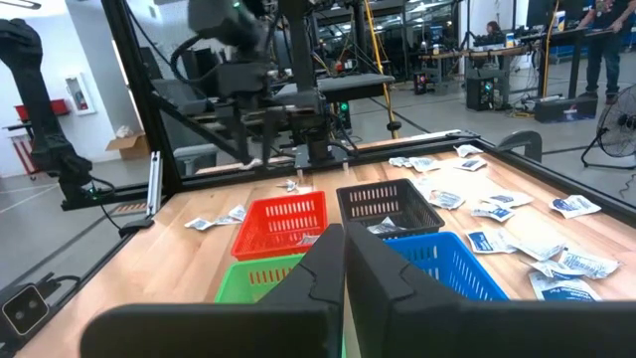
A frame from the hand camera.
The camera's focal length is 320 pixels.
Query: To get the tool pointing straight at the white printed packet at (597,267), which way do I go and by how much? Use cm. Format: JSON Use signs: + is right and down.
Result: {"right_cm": 28.1, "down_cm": 14.5}
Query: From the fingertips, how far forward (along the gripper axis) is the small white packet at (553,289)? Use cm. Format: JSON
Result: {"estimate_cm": 15.8}
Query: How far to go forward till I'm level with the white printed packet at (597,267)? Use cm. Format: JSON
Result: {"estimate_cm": 18.4}
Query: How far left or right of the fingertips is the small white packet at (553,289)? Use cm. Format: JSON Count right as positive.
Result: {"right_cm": 21.9}
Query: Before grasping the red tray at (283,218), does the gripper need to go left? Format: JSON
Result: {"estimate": true}
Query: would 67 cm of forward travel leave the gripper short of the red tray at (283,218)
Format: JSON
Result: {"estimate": false}
